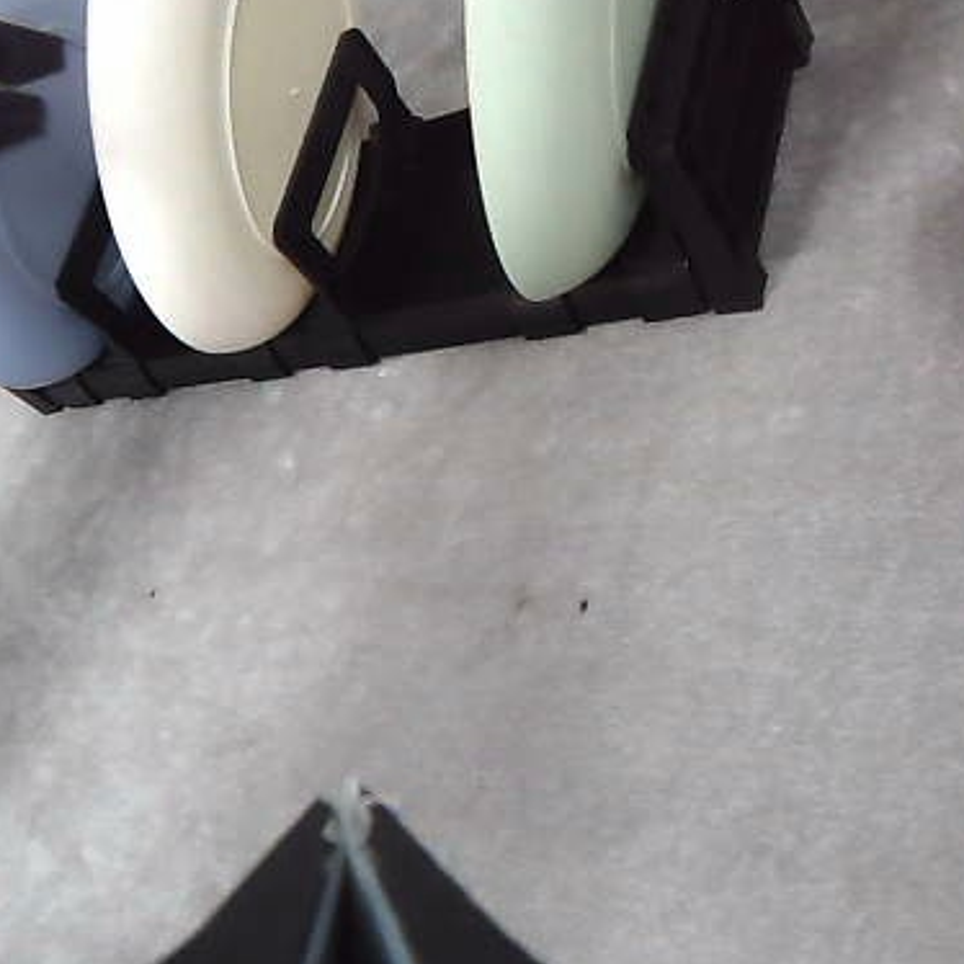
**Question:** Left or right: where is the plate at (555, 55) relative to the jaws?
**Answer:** Right.

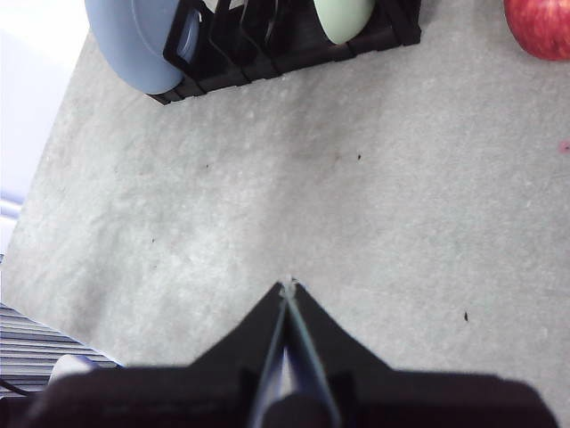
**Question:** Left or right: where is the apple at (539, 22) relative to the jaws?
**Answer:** Right.

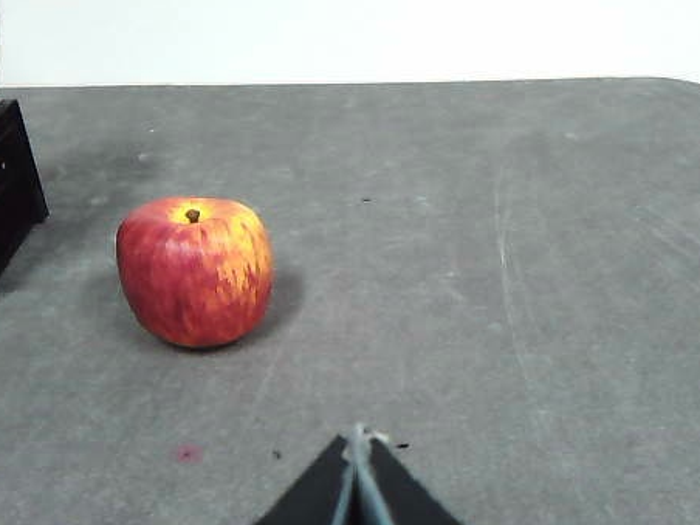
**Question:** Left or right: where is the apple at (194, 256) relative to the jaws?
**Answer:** Left.

